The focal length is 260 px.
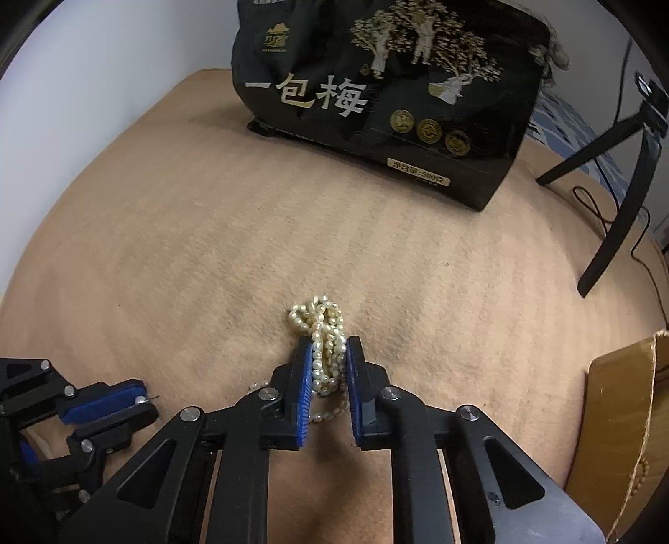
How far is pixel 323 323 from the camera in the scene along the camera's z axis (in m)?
0.121

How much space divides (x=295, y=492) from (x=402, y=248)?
14.0 cm

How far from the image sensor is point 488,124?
11.0cm

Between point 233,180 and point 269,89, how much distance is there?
0.270 ft

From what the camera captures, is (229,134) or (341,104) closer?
(341,104)

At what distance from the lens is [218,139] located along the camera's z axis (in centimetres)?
20.7

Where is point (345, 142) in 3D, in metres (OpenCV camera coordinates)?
(0.012, -0.100, 0.171)

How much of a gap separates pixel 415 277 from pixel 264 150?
0.159 meters

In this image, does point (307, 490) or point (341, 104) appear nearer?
point (307, 490)

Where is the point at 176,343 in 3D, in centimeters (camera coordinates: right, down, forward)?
(-8.2, 3.5, 11.8)

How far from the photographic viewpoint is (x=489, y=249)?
14.5 cm

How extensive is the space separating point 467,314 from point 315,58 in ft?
0.637

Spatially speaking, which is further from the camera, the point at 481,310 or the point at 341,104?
the point at 341,104

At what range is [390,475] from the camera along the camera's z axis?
0.088 meters

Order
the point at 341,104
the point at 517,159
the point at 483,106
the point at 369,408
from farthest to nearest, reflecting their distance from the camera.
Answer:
the point at 517,159 > the point at 341,104 > the point at 483,106 > the point at 369,408

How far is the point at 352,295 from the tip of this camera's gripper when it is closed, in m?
0.030

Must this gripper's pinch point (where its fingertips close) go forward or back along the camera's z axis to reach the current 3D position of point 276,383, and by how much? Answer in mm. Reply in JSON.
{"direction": "back", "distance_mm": 44}

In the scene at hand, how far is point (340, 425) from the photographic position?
101 mm

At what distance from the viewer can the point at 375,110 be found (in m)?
0.143

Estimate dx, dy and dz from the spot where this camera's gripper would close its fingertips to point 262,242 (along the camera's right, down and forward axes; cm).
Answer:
(-4.0, -5.7, 1.8)

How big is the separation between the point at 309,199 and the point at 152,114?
34.4cm

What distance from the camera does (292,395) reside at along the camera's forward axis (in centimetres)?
7.7

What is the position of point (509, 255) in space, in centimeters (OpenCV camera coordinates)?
(12.2, -1.5, 14.3)

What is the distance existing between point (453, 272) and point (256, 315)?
0.112 m

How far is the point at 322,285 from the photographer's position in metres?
0.134

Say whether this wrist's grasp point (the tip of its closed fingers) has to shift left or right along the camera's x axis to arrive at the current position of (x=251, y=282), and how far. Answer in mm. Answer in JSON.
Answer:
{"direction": "left", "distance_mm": 43}

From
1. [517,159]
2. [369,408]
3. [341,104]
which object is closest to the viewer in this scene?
[369,408]
